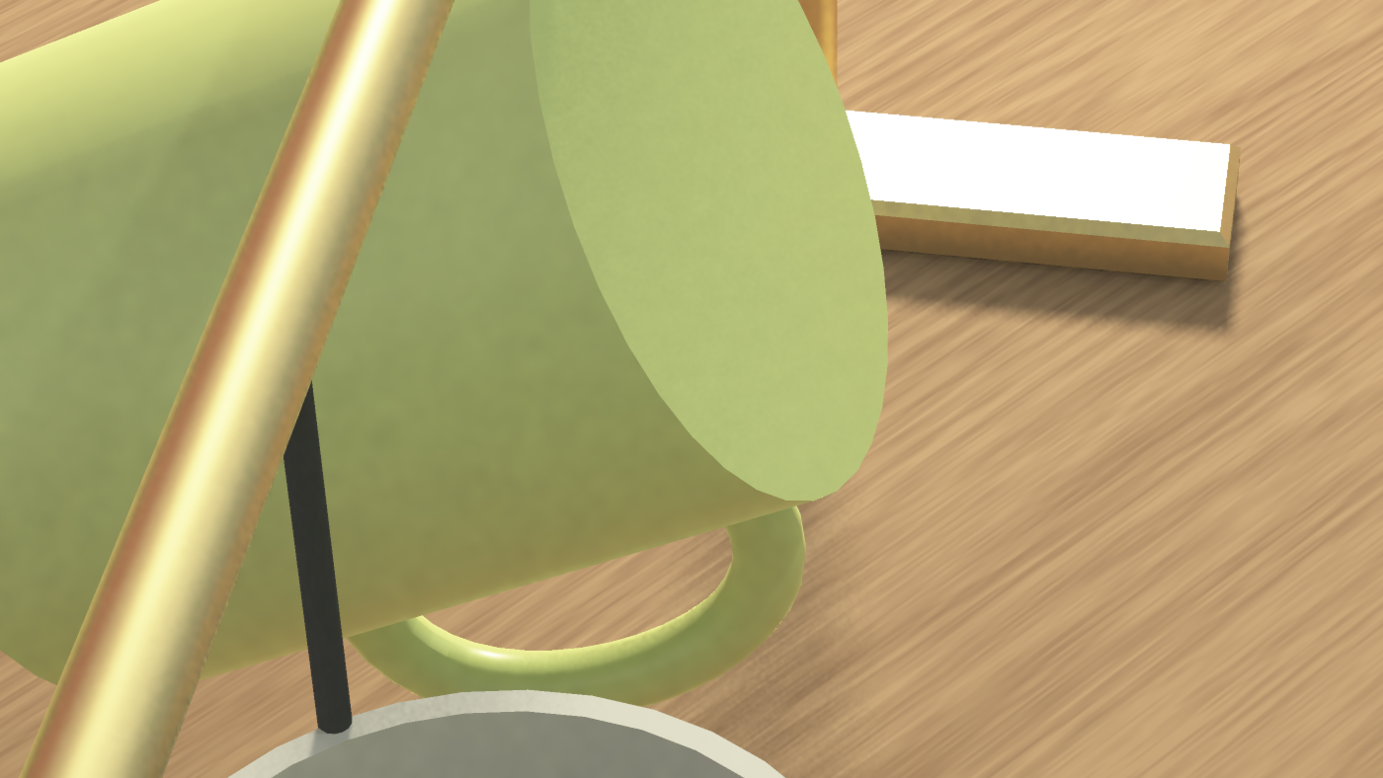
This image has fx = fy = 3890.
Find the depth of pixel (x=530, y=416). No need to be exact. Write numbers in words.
forty-five centimetres
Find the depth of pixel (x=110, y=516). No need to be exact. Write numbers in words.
forty-eight centimetres
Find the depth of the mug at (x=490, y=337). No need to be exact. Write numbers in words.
forty-five centimetres
